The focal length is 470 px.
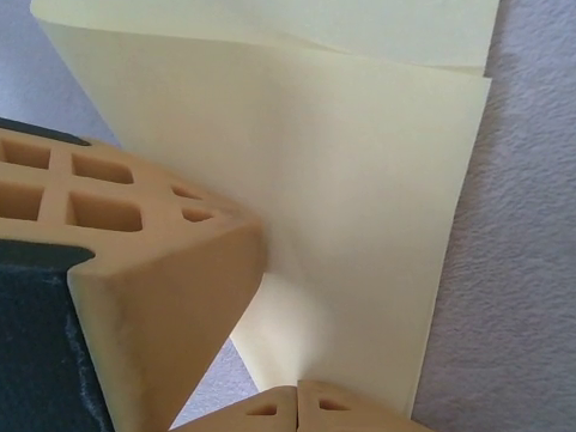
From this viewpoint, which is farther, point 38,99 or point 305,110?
point 38,99

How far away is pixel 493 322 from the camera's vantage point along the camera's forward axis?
6.8cm

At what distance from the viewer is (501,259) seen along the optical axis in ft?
0.215

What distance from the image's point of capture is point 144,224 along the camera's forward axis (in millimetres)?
68

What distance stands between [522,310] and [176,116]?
2.79 inches

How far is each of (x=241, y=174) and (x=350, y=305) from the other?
3.1cm

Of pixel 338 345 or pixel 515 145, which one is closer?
pixel 515 145

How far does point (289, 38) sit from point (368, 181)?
0.087 feet

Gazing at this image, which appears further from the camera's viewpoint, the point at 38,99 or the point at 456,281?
the point at 38,99

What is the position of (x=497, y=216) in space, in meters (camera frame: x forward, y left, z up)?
(0.065, -0.029, 0.000)

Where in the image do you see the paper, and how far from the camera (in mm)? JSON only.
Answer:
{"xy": [349, 166], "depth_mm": 75}

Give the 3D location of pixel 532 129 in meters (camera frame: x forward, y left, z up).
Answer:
(0.060, -0.031, 0.011)

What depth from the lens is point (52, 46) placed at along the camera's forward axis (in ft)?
0.398

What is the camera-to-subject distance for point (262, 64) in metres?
0.081

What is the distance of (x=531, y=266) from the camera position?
63mm

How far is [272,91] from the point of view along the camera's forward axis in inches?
3.17

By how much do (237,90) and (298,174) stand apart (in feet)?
0.062

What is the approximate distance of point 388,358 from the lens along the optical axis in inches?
3.10
